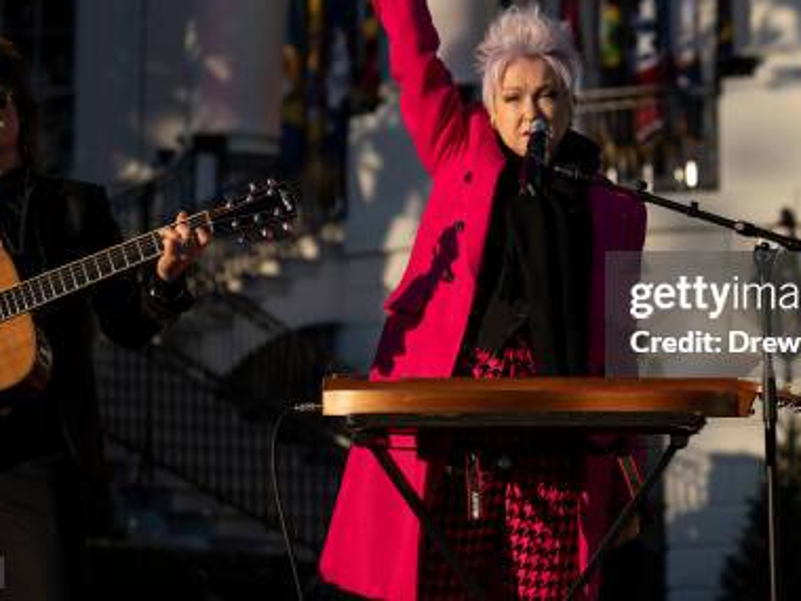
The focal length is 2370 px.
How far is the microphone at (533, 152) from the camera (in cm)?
591.8
